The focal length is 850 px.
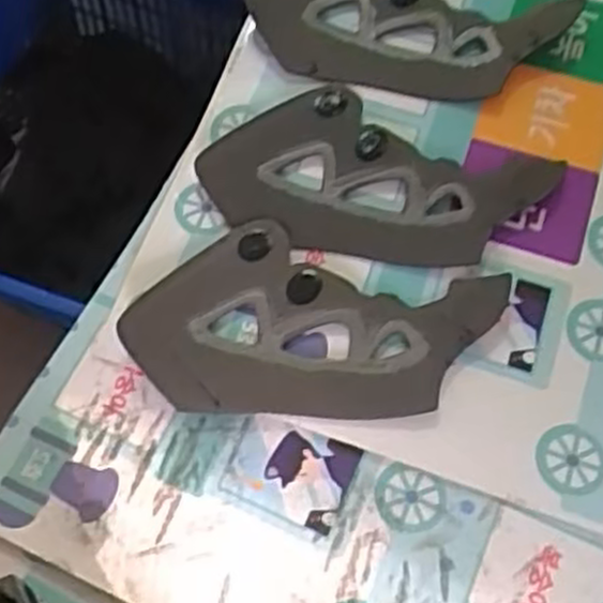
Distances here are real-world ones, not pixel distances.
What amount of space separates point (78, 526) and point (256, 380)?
0.431 ft

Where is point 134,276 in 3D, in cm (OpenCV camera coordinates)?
(-10.7, -1.6, 53.8)

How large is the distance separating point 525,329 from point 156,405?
0.761 feet

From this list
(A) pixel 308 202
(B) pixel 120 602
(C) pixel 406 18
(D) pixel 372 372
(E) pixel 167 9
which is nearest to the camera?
(B) pixel 120 602

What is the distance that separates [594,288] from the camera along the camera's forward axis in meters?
0.553

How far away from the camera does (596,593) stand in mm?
475

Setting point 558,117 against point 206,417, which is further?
point 558,117

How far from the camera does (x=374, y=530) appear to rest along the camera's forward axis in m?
0.484

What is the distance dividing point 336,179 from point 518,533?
250mm

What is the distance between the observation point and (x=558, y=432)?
1.670 feet

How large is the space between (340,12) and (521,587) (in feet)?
1.384

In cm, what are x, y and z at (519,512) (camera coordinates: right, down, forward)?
(12.4, 12.0, 49.1)

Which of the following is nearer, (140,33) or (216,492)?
(216,492)

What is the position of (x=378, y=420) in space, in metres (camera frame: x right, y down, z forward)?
(0.045, 0.070, 0.504)

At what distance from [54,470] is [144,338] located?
92 millimetres

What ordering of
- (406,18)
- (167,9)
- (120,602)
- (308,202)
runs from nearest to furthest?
(120,602) < (308,202) < (406,18) < (167,9)

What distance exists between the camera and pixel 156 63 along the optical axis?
1329 millimetres

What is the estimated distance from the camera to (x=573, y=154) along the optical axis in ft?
1.960

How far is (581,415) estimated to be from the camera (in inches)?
20.20

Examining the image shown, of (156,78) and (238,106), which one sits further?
(156,78)

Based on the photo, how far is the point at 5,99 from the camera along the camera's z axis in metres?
1.399

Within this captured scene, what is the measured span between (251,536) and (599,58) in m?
0.431

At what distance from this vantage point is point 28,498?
48.2 centimetres
